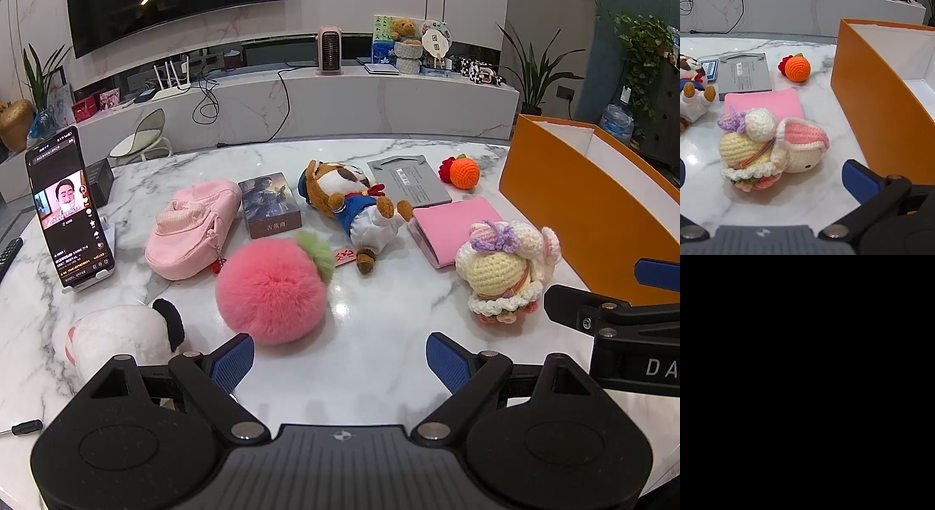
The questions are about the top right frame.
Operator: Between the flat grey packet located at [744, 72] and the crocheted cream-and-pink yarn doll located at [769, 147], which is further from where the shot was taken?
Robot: flat grey packet
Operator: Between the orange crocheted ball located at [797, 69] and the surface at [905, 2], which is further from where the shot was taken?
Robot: surface at [905, 2]
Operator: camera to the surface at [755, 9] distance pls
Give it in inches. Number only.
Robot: 53.0
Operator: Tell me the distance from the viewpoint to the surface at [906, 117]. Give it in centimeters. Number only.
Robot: 21.7
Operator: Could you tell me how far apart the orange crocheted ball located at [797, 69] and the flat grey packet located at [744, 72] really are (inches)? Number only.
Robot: 3.3
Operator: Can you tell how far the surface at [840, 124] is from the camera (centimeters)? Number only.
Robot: 34.5
